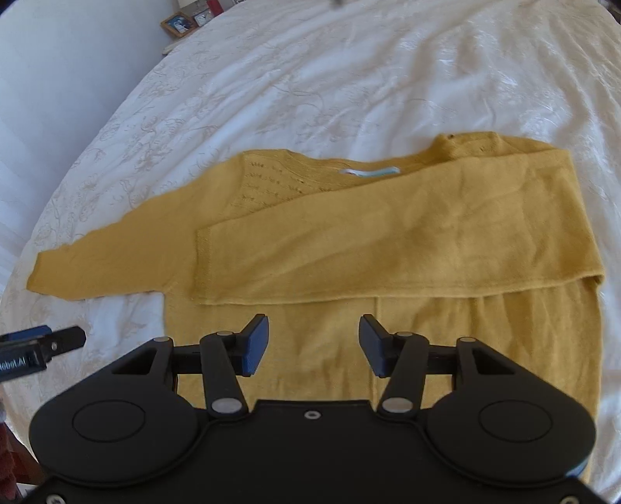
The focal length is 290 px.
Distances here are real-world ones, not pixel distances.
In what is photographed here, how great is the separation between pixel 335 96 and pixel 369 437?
380 millimetres

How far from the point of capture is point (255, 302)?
244 millimetres

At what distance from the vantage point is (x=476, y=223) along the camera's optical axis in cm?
21.0

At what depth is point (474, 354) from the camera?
0.262 feet

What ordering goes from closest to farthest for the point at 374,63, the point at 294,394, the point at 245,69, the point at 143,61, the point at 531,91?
the point at 294,394
the point at 531,91
the point at 374,63
the point at 245,69
the point at 143,61

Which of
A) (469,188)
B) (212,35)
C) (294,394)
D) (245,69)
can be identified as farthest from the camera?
(212,35)

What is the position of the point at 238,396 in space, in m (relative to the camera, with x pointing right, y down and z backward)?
(-0.018, 0.033, -0.060)

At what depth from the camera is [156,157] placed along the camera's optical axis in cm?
40.7

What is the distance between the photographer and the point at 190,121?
42.2 centimetres

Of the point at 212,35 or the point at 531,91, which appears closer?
the point at 531,91

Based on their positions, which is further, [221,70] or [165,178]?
[221,70]

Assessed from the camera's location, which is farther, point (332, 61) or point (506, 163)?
point (332, 61)

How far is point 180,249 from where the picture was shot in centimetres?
29.5

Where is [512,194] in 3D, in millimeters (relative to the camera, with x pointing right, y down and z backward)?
(176, -53, -209)

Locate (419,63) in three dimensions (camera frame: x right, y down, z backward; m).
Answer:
(0.155, -0.281, -0.337)

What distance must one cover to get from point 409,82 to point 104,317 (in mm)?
498

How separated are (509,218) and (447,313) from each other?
0.100 meters

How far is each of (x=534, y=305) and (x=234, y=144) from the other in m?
0.372

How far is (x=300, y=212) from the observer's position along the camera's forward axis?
265mm

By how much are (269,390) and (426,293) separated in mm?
141

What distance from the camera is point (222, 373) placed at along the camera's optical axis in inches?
2.78

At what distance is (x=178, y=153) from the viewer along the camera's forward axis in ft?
1.276

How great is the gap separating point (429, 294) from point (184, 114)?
0.487 metres
